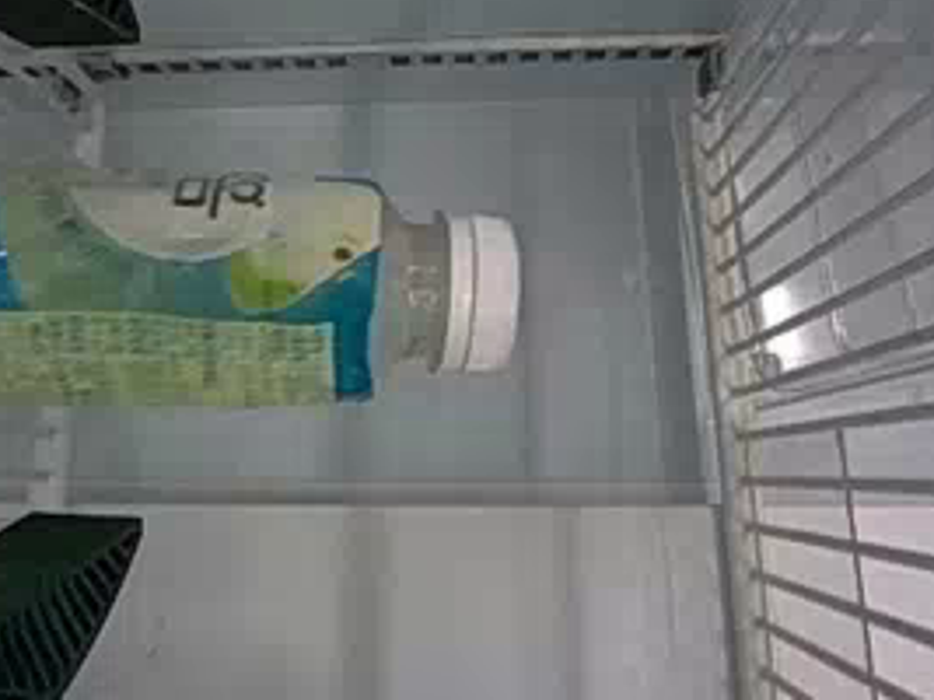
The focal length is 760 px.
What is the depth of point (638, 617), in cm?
29.2
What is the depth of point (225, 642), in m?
0.298
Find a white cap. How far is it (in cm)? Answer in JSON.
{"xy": [480, 236], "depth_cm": 17.9}
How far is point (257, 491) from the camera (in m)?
0.323
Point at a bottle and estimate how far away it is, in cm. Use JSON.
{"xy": [8, 288], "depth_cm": 16.2}
